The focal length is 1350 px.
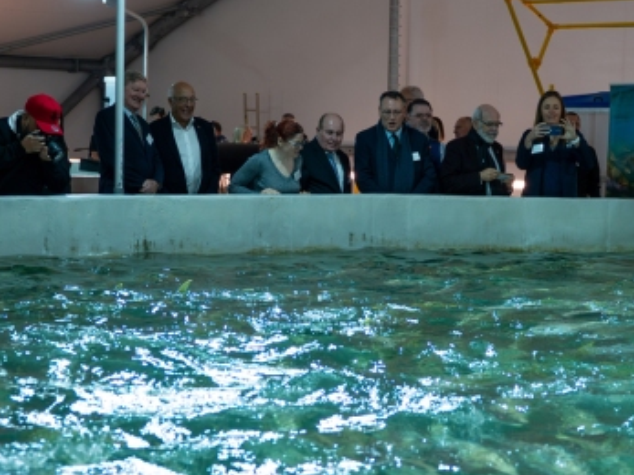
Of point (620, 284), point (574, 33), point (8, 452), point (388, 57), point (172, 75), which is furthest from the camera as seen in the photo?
point (172, 75)

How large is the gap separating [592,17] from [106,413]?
1329 cm

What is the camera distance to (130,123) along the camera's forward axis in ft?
27.8

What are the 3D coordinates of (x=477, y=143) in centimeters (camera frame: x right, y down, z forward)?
(112, -65, 935)

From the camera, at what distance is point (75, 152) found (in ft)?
70.2

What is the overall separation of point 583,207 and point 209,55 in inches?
578

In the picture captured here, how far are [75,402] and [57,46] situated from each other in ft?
64.4

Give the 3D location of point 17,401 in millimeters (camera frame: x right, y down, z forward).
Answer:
(-946, 518, 4302)

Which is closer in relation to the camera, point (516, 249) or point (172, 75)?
point (516, 249)

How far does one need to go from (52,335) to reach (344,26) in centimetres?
1554

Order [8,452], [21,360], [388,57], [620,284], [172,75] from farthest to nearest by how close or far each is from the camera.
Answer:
[172,75] → [388,57] → [620,284] → [21,360] → [8,452]

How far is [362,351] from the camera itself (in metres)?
5.23

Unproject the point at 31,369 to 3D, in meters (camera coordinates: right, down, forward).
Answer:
(-1.00, 0.47, 4.78)

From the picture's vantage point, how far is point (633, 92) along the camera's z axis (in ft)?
31.3

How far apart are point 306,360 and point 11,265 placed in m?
2.84

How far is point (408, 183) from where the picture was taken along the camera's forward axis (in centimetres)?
921

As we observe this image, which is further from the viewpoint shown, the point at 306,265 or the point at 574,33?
the point at 574,33

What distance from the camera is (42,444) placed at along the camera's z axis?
378 centimetres

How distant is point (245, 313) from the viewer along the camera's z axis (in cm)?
607

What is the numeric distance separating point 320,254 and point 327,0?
12.9m

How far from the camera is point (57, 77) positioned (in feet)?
79.8

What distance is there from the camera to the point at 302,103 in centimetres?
2141

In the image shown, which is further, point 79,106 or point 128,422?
point 79,106
